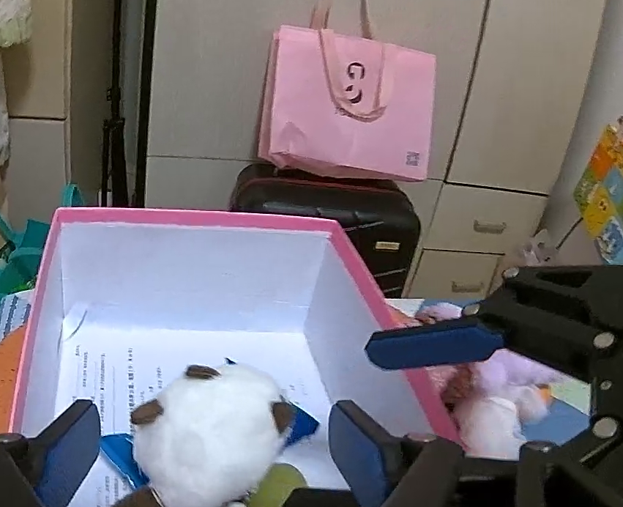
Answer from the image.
Along the viewing direction, how far away is the point at (499, 86), in centimeters? Leave out the unit.
Answer:
114.9
4.8 centimeters — is the point at (406, 459) closer than that to the camera?
Answer:
nope
Is the point at (22, 154) further away from the camera than the point at (309, 342)?
Answer:
yep
Calculate the distance from the point at (406, 459) to the point at (458, 253). Measure in centimeters. Leave out the unit.
Answer:
132.9
Relative to the camera, is the point at (28, 79) nearer than the point at (9, 443)?
Answer:
nope
What depth does the camera see the point at (458, 253) at, in centimeters? Leave out the unit.
Answer:
138.5
How far apart, point to point, are the point at (9, 443) and the point at (499, 86), in centimeters? Leave out the unit.
Answer:
123.9
